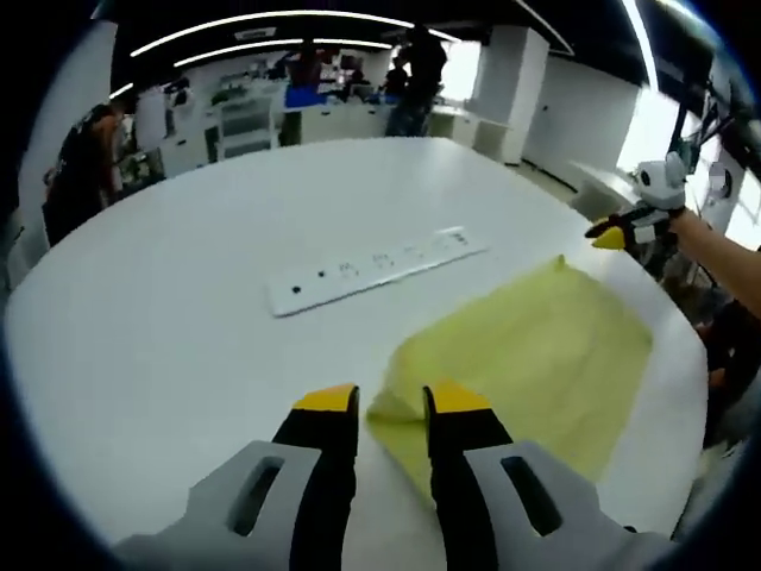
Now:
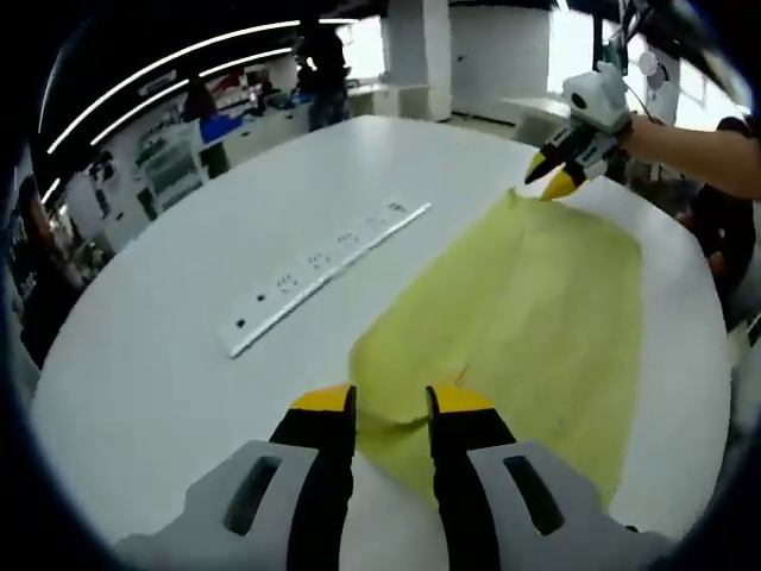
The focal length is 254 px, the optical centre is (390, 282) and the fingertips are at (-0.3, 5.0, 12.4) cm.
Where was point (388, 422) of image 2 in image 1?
[415, 416]
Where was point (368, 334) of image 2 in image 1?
[405, 345]
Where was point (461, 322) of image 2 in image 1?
[489, 357]
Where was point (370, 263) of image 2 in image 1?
[425, 280]
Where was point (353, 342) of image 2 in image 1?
[395, 347]
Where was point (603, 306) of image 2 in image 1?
[606, 382]
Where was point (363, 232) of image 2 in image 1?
[427, 251]
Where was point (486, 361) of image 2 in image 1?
[500, 395]
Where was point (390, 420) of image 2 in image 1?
[417, 414]
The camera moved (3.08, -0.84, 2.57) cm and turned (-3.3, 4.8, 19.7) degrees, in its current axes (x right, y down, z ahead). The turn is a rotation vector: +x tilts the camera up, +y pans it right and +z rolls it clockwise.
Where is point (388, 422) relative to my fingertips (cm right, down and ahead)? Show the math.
In image 1: (415, 416)
Lens distortion: too large to triangulate
Depth ≈ 14.3 cm
Right of the camera ≈ -0.1 cm
Down from the camera ≈ 8.8 cm
Offset = (right, down, depth) − fingertips = (-0.1, 8.8, 14.3) − (-0.3, 5.0, 12.4) = (0.2, 3.8, 1.9) cm
Between the fingers? no
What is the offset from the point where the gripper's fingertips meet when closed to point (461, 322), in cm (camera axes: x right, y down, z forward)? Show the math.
In image 1: (489, 357)
Lens distortion: too large to triangulate
Depth ≈ 18.8 cm
Right of the camera ≈ 5.5 cm
Down from the camera ≈ 3.1 cm
Offset = (right, down, depth) − fingertips = (5.5, 3.1, 18.8) − (-0.3, 5.0, 12.4) = (5.8, -1.9, 6.4) cm
Between the fingers? no
